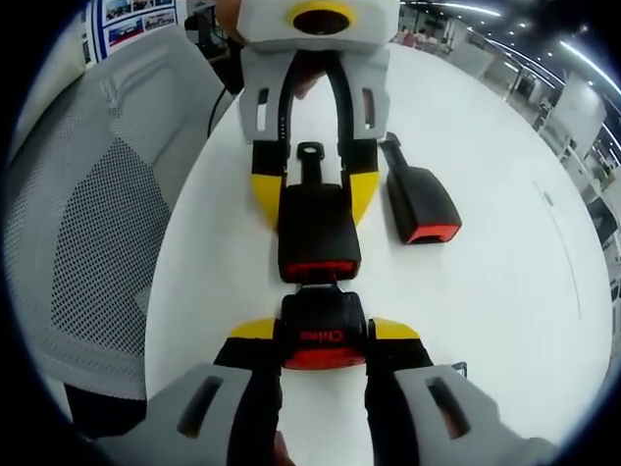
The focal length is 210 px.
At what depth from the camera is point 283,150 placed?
0.122 metres

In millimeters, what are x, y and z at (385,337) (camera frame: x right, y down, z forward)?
(35, 49, 84)

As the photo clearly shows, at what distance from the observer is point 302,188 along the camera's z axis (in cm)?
15.7

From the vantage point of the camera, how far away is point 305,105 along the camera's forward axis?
0.284m

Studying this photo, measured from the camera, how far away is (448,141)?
25.0cm

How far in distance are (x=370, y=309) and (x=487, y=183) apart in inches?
10.33

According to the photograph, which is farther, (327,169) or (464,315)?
(327,169)

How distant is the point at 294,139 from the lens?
0.771 feet

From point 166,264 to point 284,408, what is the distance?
14.9 cm

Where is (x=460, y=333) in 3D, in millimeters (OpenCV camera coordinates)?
(125, 84, 125)

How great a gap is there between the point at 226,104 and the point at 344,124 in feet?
0.946

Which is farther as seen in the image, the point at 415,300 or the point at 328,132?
the point at 328,132

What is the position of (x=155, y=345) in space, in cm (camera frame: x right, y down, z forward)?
(-12.4, 9.0, 11.2)

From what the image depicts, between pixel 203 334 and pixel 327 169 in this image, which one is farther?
pixel 327 169

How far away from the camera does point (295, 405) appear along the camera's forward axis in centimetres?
10.2

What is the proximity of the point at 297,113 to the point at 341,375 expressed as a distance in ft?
1.034

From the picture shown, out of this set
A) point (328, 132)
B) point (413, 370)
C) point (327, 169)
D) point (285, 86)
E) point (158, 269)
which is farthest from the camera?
point (328, 132)

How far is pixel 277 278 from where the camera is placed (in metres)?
0.150

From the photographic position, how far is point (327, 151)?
0.223 metres

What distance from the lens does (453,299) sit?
5.54 inches

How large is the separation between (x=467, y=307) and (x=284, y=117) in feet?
0.678

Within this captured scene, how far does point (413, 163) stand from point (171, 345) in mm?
306

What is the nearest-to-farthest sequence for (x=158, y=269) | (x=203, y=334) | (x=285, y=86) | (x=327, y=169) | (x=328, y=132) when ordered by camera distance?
1. (x=285, y=86)
2. (x=203, y=334)
3. (x=158, y=269)
4. (x=327, y=169)
5. (x=328, y=132)
